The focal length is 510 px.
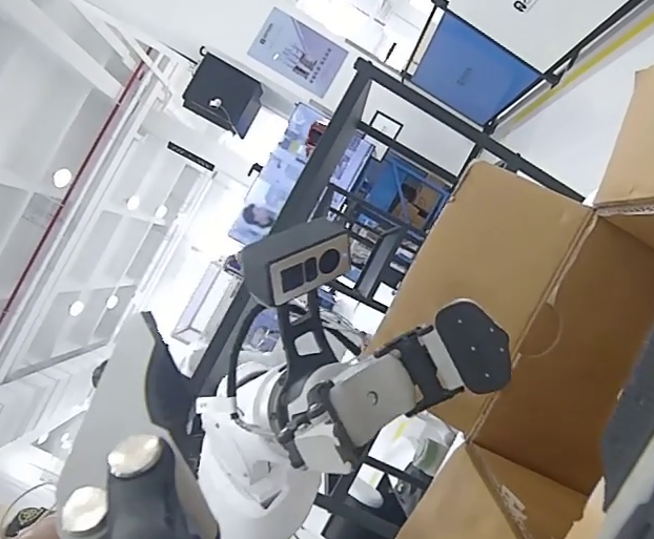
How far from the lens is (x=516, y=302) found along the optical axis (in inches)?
18.00

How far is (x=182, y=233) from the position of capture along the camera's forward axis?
20.075 feet

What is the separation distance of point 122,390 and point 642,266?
0.436 m

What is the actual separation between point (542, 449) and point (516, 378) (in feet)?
0.219

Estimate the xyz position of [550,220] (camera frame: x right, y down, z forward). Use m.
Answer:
(0.199, -0.038, 0.448)

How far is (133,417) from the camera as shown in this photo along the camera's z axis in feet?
0.315

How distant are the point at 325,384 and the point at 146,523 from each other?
23.5cm

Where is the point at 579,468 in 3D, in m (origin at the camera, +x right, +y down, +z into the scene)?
(0.220, 0.186, 0.428)

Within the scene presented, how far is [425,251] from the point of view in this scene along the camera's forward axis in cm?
50.4

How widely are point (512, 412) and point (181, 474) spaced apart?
1.333 feet

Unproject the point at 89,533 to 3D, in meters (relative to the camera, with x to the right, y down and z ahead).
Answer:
(-0.035, 0.040, 0.082)

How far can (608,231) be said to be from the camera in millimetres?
406

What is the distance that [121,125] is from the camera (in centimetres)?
543.5

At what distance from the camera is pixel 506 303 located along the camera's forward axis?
463 mm

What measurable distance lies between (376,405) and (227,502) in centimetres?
21.2

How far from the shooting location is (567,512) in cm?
34.5

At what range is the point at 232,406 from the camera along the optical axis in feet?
1.391
